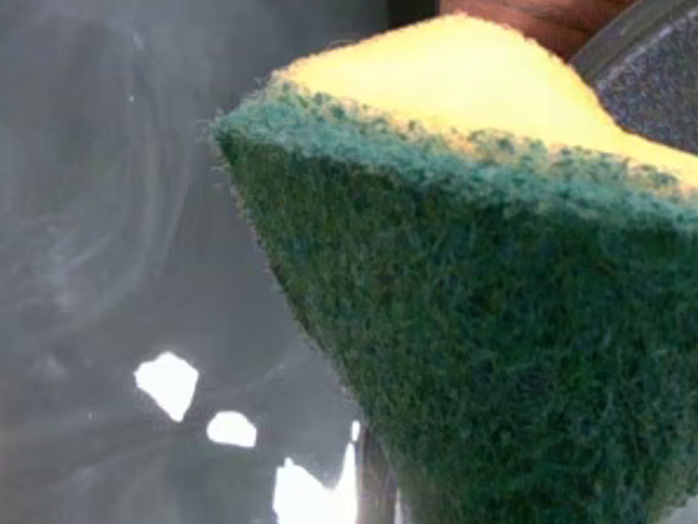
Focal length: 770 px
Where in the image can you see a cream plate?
I don't see the cream plate anywhere in the frame.
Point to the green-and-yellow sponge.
(558, 341)
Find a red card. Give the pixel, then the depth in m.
I don't see a red card.
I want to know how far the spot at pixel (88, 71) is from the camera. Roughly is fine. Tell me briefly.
Estimated at 0.22 m.
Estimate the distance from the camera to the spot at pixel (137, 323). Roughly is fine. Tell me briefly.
0.24 m, roughly.
